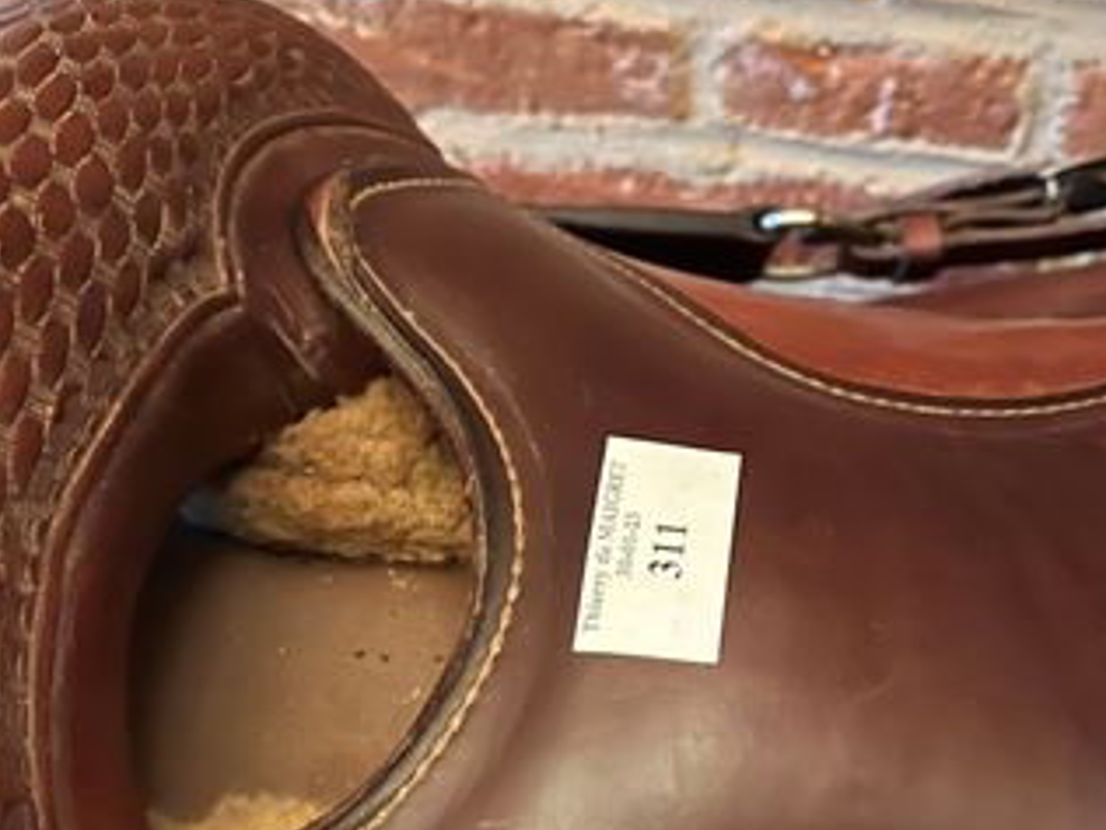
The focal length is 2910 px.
How far is the exposed yellow foam padding located at (x=351, y=485) from me, looking through this camera? Report lengths in cm. Tell me briefly.

61.8 cm from the camera.

What is the depth value of the spot at (x=694, y=807)? Report lengths in cm. Tell me briefly.

Maybe 55.8 cm.

How far does the spot at (x=722, y=513) lie from the point of view of this shot? Report lengths in cm. Tell me briefly.

Its depth is about 58.5 cm.

How far away does the spot at (x=1034, y=141) sit from the point where this was shot? Report lengths in cm. Tell me briefly.

About 92.0 cm from the camera.

Please tell me the depth of the spot at (x=407, y=467) as seen from the camera. Report lengths in cm. Tell me briefly.

61.6 cm from the camera.

What's the distance between the exposed yellow foam padding located at (x=351, y=485) and the spot at (x=694, y=807)? Report lengths in cm. Tell me briefly.

Approximately 11.3 cm.

